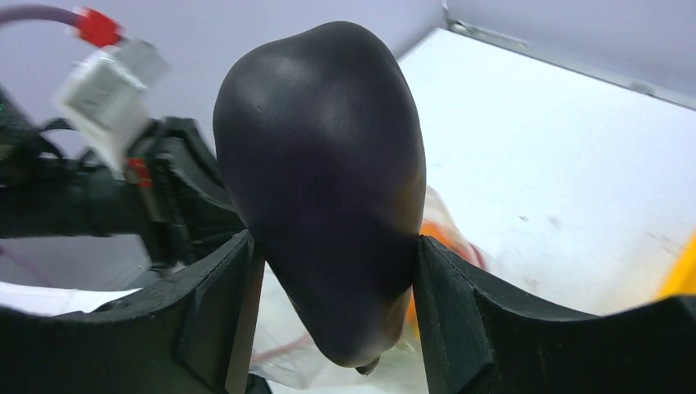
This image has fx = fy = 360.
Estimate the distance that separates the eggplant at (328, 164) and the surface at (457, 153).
540 millimetres

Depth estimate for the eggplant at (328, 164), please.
103 millimetres

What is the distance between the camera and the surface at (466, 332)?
83 millimetres

